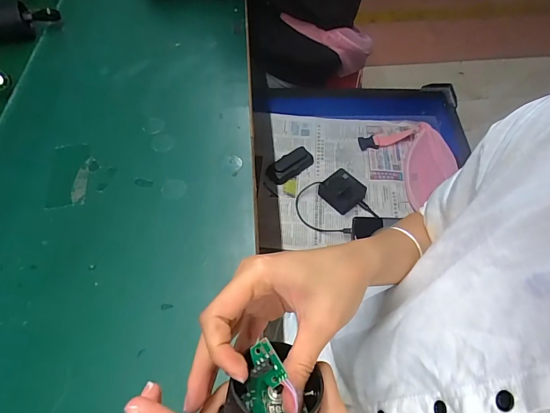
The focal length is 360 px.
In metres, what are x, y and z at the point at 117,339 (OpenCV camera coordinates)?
(-0.150, 0.128, 0.369)

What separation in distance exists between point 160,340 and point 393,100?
0.756 m

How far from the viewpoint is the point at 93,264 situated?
0.414 m

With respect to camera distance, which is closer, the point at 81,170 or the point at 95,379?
the point at 95,379

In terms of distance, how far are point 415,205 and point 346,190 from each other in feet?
0.527

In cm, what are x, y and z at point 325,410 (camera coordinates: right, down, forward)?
(3.1, 12.2, 21.7)

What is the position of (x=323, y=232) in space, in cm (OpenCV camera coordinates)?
(9.8, 5.1, 72.2)

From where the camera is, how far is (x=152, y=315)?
1.242 feet

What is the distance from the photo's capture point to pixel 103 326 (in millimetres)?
378

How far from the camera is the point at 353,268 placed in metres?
0.238

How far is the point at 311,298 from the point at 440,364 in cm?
12.9

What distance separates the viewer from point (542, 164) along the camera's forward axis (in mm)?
218

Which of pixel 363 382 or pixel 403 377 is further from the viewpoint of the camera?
pixel 363 382

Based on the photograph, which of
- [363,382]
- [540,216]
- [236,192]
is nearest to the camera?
[540,216]

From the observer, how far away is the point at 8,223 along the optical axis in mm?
450

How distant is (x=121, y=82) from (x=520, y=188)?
0.558 m

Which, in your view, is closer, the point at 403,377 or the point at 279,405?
the point at 279,405

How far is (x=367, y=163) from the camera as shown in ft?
2.713

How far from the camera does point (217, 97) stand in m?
0.576

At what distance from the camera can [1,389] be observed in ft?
1.158

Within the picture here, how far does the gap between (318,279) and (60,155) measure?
432 millimetres

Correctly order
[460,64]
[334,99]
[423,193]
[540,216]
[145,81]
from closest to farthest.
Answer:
[540,216], [145,81], [423,193], [334,99], [460,64]

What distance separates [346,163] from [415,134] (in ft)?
0.622
